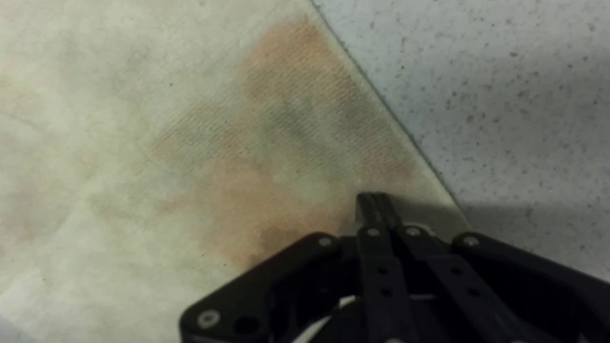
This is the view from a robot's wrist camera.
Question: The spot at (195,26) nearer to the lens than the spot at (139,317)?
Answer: Yes

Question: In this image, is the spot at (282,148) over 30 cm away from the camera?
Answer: No

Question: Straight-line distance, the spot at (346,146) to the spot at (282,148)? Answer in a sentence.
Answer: The distance of the spot at (346,146) from the spot at (282,148) is about 3.1 cm.

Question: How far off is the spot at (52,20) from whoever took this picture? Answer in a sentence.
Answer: Seen from the camera, the spot at (52,20) lies at a depth of 16.0 cm.

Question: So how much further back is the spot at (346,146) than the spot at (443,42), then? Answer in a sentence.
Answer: Subtracting the depth of the spot at (443,42) from that of the spot at (346,146) gives 2.3 cm.

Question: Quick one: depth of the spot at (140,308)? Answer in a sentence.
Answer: The depth of the spot at (140,308) is 23.1 cm.

